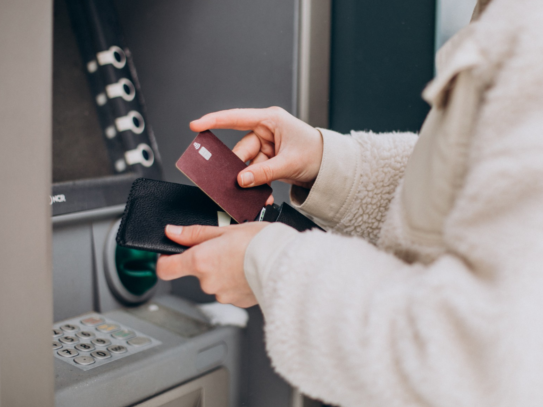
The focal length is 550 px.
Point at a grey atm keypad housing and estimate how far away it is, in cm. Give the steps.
Pixel: (97, 342)
Edges: (54, 342), (160, 342)
Apparent size = 160 - 54 = 106 px
Actual size ≈ 11.0 cm
Depth = focal length * actual size / apparent size = 550 * 11.0 / 106 = 57.1 cm
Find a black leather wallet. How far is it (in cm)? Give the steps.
Pixel: (180, 212)
Edges: (122, 216), (319, 226)
Apparent size = sqrt((319 - 122)^2 + (226 - 216)^2) = 197 px
Actual size ≈ 18.5 cm
Depth = focal length * actual size / apparent size = 550 * 18.5 / 197 = 51.6 cm
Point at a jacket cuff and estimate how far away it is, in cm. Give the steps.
Pixel: (332, 180)
Edges: (318, 218), (347, 135)
Apparent size = sqrt((347 - 318)^2 + (218 - 135)^2) = 88 px
Actual size ≈ 9.1 cm
Depth = focal length * actual size / apparent size = 550 * 9.1 / 88 = 56.9 cm
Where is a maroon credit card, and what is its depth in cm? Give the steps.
Pixel: (221, 177)
Edges: (190, 143), (258, 215)
Apparent size = sqrt((258 - 190)^2 + (215 - 143)^2) = 99 px
Actual size ≈ 9.2 cm
Depth = focal length * actual size / apparent size = 550 * 9.2 / 99 = 51.1 cm
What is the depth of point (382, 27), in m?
0.634
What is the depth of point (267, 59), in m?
0.631
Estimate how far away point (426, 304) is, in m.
0.323
